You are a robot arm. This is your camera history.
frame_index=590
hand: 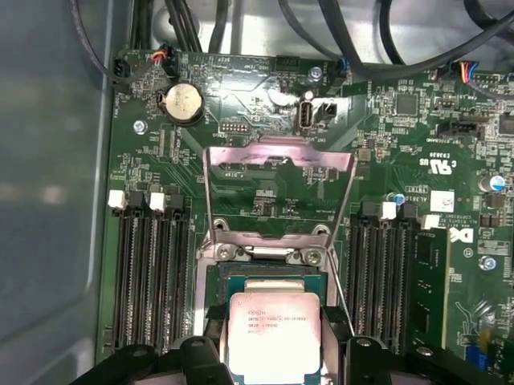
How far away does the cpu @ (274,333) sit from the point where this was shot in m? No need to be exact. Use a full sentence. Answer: In this image, the depth of the cpu @ (274,333) is roughly 0.14 m.
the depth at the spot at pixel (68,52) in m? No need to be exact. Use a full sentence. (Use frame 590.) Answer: Looking through the camera, the spot at pixel (68,52) is about 0.14 m away.
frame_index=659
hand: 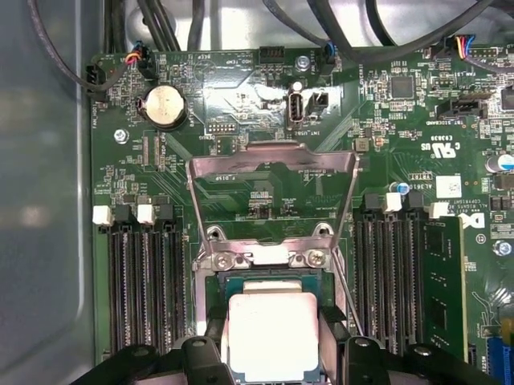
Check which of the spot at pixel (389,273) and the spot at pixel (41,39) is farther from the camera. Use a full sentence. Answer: Of the spot at pixel (389,273) and the spot at pixel (41,39), the one farther from the camera is the spot at pixel (389,273).
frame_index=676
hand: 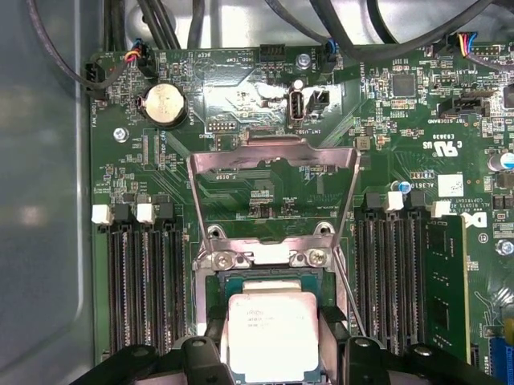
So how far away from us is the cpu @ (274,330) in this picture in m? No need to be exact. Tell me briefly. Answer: The camera depth at the cpu @ (274,330) is 0.14 m.
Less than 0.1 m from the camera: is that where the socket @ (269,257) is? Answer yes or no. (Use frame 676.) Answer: no
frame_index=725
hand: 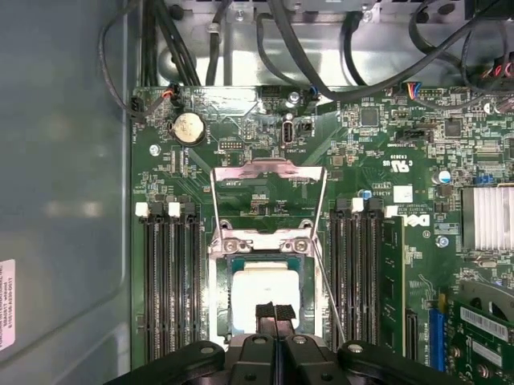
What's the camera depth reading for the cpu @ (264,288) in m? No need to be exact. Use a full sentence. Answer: Along the camera's viewing axis, the cpu @ (264,288) is 0.21 m out.
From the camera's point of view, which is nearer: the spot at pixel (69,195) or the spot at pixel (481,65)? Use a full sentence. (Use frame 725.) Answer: Out of the spot at pixel (69,195) and the spot at pixel (481,65), closest to the camera is the spot at pixel (69,195).
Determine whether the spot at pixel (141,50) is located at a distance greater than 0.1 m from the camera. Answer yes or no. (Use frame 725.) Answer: yes
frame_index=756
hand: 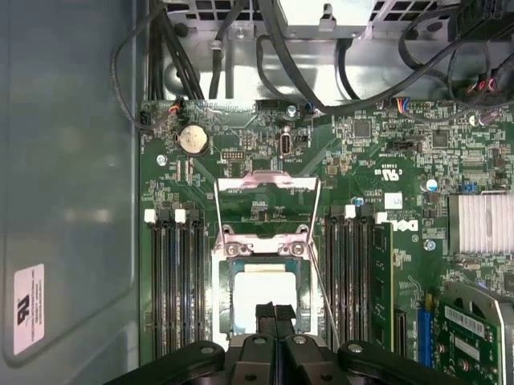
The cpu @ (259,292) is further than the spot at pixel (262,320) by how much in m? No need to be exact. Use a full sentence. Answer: The additional distance from the camera to the cpu @ (259,292), beyond the spot at pixel (262,320), is 0.09 m.
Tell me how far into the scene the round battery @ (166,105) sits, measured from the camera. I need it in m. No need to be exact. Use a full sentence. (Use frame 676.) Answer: In camera coordinates, the round battery @ (166,105) has a depth of 0.16 m.
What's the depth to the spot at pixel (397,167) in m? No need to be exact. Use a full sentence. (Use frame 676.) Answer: The picture puts the spot at pixel (397,167) at a depth of 0.16 m.
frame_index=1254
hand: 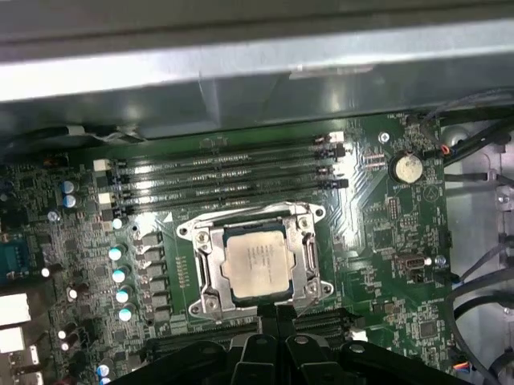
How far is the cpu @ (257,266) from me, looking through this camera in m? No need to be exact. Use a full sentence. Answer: In this image, the depth of the cpu @ (257,266) is roughly 0.22 m.
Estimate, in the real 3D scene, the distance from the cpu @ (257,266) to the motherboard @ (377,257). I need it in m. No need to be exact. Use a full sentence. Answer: Measured point to point, the cpu @ (257,266) and the motherboard @ (377,257) are 0.09 m apart.
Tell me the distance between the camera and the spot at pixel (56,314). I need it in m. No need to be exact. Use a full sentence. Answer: From the lens, the spot at pixel (56,314) is about 0.22 m away.
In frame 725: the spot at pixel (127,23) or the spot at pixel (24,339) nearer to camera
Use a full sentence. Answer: In the comparison between the spot at pixel (127,23) and the spot at pixel (24,339), the closer to the camera is the spot at pixel (24,339).
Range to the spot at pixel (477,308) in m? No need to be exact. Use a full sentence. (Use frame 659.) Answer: Measured from the camera, the spot at pixel (477,308) is 0.16 m away.
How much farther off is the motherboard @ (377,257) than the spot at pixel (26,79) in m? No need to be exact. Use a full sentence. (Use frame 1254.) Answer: The distance from the camera to the motherboard @ (377,257) exceeds that to the spot at pixel (26,79) by 0.17 m.
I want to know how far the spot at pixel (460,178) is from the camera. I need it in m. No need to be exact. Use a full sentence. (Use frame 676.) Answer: Looking through the camera, the spot at pixel (460,178) is about 0.16 m away.
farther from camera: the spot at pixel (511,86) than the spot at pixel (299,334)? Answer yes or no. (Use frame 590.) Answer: yes
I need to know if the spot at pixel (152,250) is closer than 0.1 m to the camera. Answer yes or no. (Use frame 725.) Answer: no
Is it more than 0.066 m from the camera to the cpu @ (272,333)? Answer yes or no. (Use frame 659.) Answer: yes
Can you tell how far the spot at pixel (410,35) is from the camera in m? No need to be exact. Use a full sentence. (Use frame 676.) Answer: Measured from the camera, the spot at pixel (410,35) is 0.18 m away.
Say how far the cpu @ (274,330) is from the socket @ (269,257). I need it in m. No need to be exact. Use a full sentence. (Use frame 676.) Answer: The real-world distance between the cpu @ (274,330) and the socket @ (269,257) is approximately 0.03 m.
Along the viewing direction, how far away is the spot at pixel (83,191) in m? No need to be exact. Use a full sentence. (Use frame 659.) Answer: From the look of it, the spot at pixel (83,191) is 0.16 m from the camera.
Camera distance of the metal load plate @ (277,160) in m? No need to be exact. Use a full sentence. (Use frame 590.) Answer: The estimated depth of the metal load plate @ (277,160) from the camera is 0.18 m.
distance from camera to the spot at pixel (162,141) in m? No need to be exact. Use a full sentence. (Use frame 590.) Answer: The z-distance from the camera to the spot at pixel (162,141) is 0.18 m.
